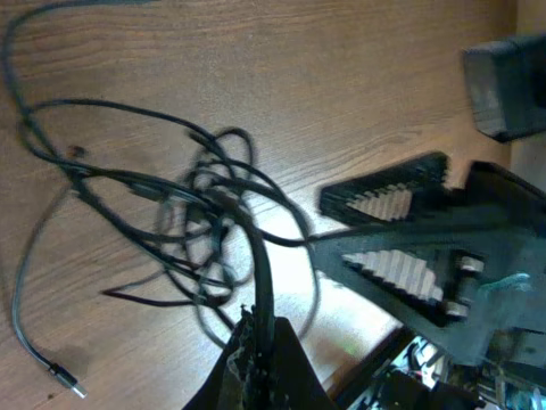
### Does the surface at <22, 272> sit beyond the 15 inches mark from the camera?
no

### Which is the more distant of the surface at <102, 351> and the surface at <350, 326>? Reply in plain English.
For the surface at <102, 351> versus the surface at <350, 326>, the deeper object is the surface at <350, 326>.

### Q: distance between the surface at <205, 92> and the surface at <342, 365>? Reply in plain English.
The segment joining the surface at <205, 92> and the surface at <342, 365> has a length of 16.7 inches.

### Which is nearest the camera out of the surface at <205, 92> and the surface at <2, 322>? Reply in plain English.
Checking the surface at <205, 92> against the surface at <2, 322>, the one with less depth is the surface at <2, 322>.

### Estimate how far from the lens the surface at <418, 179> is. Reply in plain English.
From the lens, the surface at <418, 179> is about 8.2 inches away.

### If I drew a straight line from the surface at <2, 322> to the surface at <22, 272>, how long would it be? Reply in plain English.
As the crow flies, the surface at <2, 322> to the surface at <22, 272> is 1.5 inches.

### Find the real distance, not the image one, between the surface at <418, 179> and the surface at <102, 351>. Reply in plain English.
Between the surface at <418, 179> and the surface at <102, 351>, the distance is 11.1 inches.

